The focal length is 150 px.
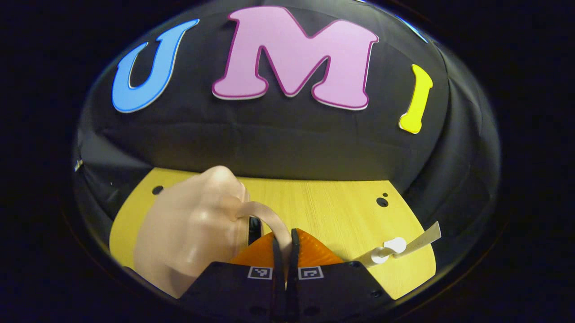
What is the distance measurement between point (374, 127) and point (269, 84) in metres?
0.317

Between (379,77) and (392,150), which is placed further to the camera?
(392,150)

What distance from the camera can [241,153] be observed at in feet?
1.313

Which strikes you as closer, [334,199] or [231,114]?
[231,114]

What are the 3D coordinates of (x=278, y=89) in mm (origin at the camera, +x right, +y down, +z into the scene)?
(-18, -181, 267)

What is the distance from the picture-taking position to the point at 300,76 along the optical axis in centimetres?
24.8

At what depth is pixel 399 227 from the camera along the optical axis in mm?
345

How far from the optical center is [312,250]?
0.290 feet

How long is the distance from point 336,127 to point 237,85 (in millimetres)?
269

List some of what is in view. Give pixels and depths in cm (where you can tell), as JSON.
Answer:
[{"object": "slim white tube", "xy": [420, 237]}, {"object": "white pump bottle", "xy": [382, 253], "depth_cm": 15.6}, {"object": "yellow wooden table", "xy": [332, 206], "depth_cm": 44.5}, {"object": "suitcase lid", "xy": [193, 229]}]

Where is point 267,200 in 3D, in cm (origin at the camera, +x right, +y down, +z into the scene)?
(-6.1, 13.6, 45.0)

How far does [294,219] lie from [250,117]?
1.102 feet

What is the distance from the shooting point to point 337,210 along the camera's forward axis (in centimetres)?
43.0

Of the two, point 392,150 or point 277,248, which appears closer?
point 277,248

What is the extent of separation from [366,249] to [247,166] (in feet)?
1.542

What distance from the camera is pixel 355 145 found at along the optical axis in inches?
15.82

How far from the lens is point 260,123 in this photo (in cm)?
32.9

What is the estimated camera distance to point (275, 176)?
19.89 inches
